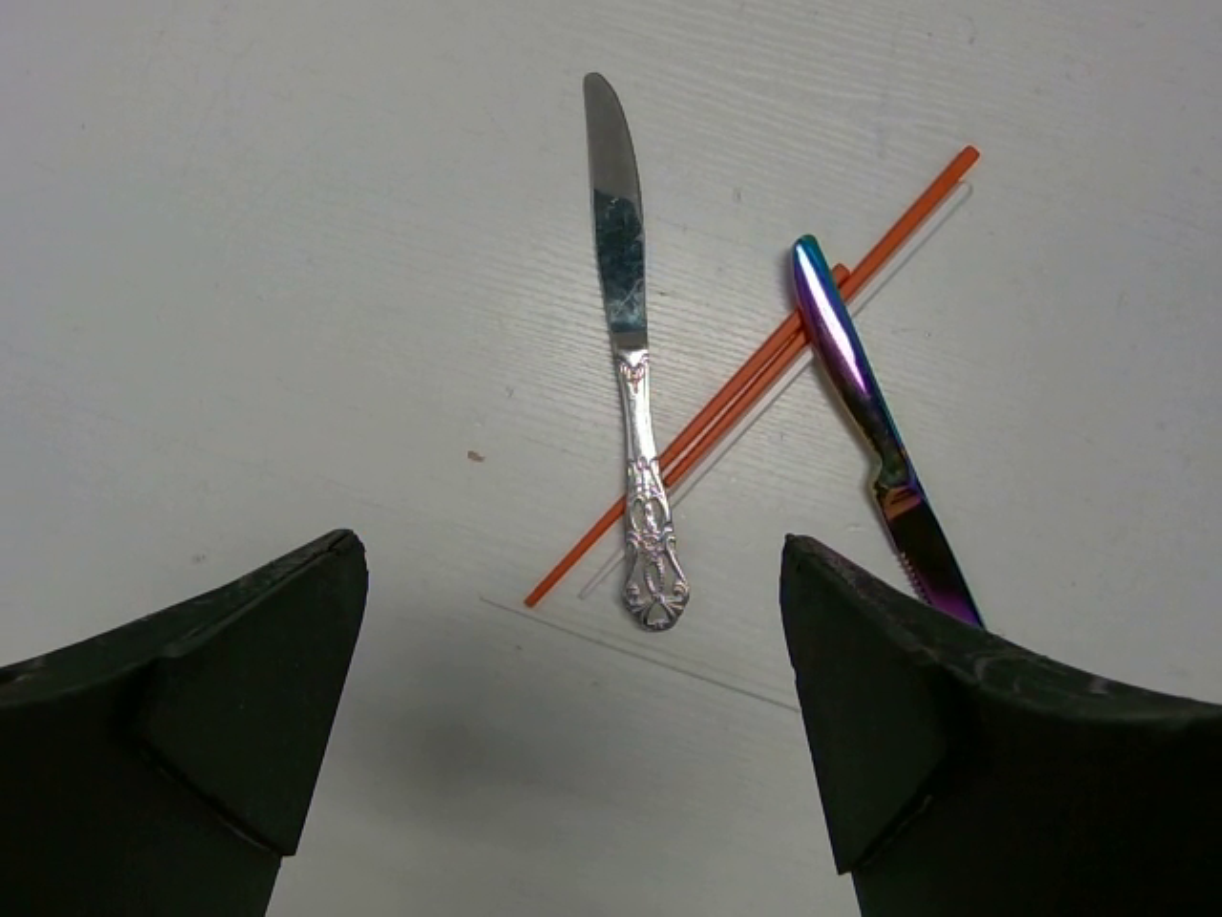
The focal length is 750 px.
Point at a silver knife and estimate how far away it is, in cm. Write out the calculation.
Pixel: (655, 587)
Endpoints: (615, 94), (658, 629)
Apparent size = √((658 - 615)² + (629 - 94)²) = 537 px
Physical size ≈ 22.1 cm
Distance from the camera = focal length · physical size / apparent size = 750 · 22.1 / 537 = 30.9 cm
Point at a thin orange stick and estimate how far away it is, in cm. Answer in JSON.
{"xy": [778, 352], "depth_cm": 30.7}
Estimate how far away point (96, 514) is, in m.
0.306
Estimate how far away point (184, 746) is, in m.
0.086
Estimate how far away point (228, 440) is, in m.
0.307
